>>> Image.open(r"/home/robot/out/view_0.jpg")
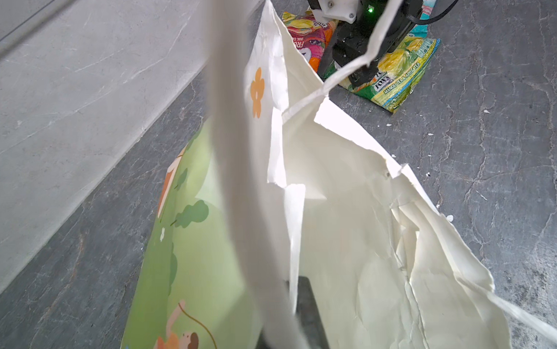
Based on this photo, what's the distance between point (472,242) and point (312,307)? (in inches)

~10.7 in

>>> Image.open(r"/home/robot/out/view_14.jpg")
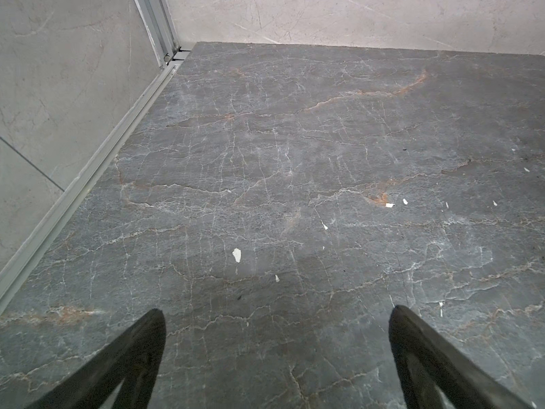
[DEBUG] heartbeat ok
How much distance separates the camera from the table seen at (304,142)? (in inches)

~9.1 in

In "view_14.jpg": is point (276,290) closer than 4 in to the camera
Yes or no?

no

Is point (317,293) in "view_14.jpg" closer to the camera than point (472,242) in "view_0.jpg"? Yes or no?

yes

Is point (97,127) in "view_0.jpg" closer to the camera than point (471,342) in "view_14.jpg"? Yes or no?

no

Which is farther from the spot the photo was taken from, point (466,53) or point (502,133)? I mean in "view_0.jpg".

point (466,53)

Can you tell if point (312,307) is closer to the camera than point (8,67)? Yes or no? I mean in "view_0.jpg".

yes

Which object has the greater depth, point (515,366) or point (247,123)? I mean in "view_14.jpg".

point (247,123)

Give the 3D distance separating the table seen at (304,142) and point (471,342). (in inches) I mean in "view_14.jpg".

~7.4 in

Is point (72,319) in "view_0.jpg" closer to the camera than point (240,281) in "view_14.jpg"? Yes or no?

no

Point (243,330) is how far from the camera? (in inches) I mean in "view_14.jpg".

~5.8 in

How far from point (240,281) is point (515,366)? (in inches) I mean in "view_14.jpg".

~6.6 in

